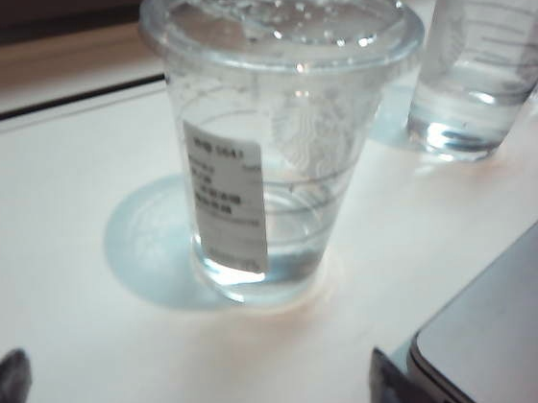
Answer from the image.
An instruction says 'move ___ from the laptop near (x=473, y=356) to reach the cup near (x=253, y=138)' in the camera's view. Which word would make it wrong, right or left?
Right
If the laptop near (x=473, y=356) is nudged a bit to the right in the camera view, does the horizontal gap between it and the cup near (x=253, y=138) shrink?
No
